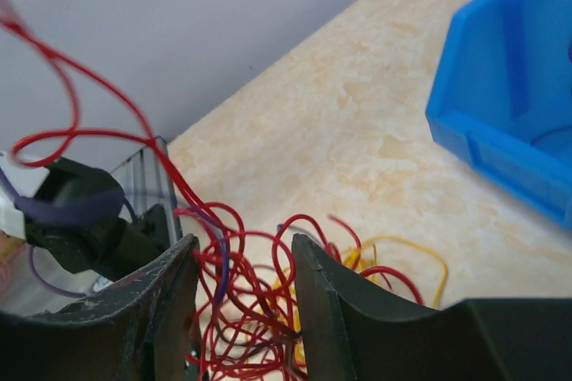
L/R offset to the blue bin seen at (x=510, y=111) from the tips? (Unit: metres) right 0.201 metres
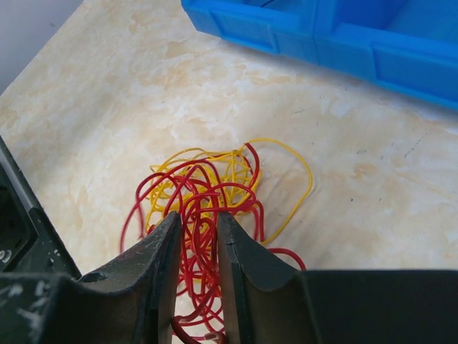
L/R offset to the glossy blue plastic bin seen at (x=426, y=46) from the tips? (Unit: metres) right 0.124 metres
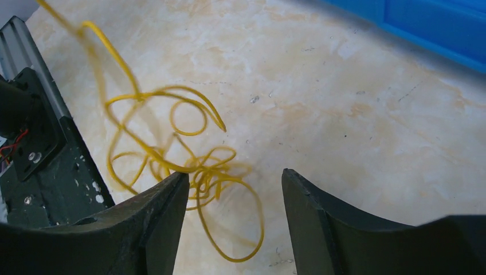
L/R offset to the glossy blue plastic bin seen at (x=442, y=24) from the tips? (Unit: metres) right 0.119 metres
